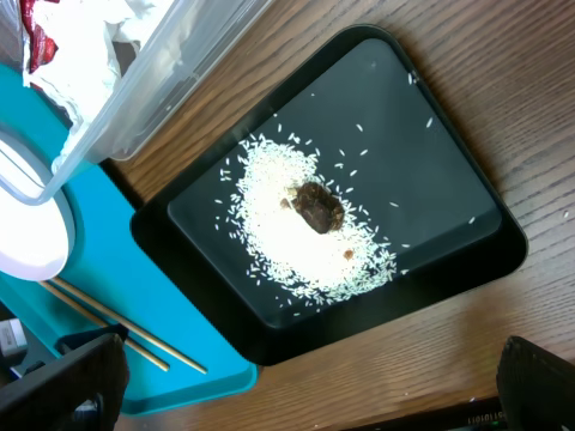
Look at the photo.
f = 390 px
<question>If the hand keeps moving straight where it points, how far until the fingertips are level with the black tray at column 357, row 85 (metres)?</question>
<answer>Around 0.205 metres forward.</answer>
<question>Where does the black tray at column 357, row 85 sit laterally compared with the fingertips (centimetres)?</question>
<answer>For the black tray at column 357, row 85: 3.1 centimetres right.</answer>
